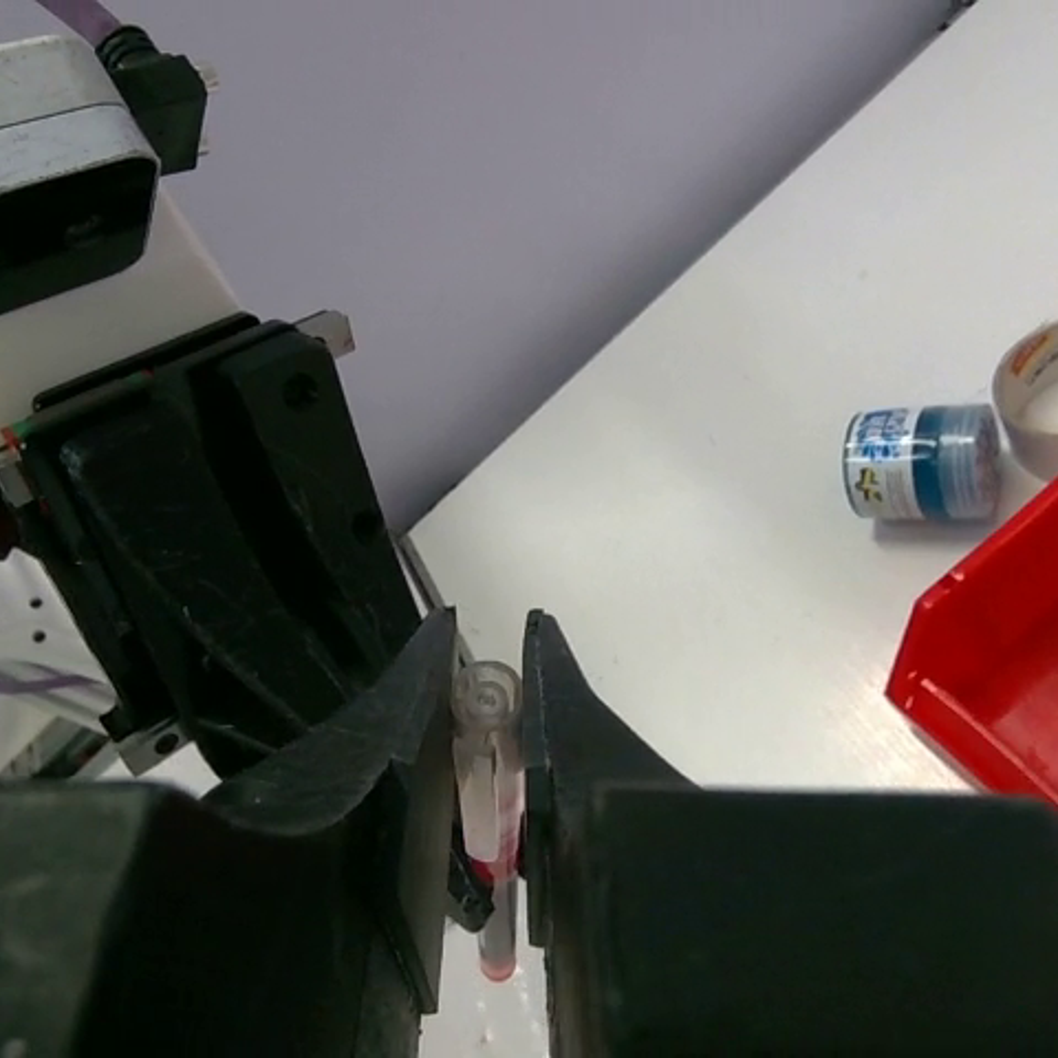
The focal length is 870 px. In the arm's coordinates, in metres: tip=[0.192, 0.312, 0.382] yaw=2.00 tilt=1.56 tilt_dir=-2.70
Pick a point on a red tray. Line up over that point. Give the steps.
Red tray: at (1052, 666)
Going straight down, the gripper lands at: (969, 992)
Offset right in the picture ≈ 0.081 m
Offset up in the picture ≈ 0.138 m
Picture right, in the arm's axes = (cos(yaw), sin(yaw)) = (cos(2.00), sin(2.00)) = (-0.416, 0.909)
Picture up, in the arm's axes = (-sin(yaw), cos(yaw)) = (-0.909, -0.416)
Move = offset right · picture right + offset up · picture up = 0.081 · (-0.416, 0.909) + 0.138 · (-0.909, -0.416) = (-0.159, 0.016) m
Target = tip + move = (0.192, 0.312) + (-0.159, 0.016) = (0.033, 0.328) m
Distance to move = √((-0.159)² + 0.016²) = 0.160 m
Lined up before moving (within 0.02 m)? 0.160 ≥ 0.02, so no
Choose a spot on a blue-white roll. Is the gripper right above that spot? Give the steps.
Blue-white roll: at (920, 463)
Going straight down, the gripper lands at: (969, 992)
Offset right in the picture ≈ 0.058 m (measured parallel to the ground, though from here the point appears left of the landing spot)
Offset up in the picture ≈ 0.243 m
Picture right, in the arm's axes = (cos(yaw), sin(yaw)) = (cos(2.00), sin(2.00)) = (-0.416, 0.909)
Picture up, in the arm's axes = (-sin(yaw), cos(yaw)) = (-0.909, -0.416)
Move = offset right · picture right + offset up · picture up = 0.058 · (-0.416, 0.909) + 0.243 · (-0.909, -0.416) = (-0.245, -0.048) m
Target = tip + move = (0.192, 0.312) + (-0.245, -0.048) = (-0.053, 0.264) m
Distance to move = √((-0.245)² + (-0.048)²) = 0.250 m
Lined up (within 0.02 m)? 0.250 ≥ 0.02, so no
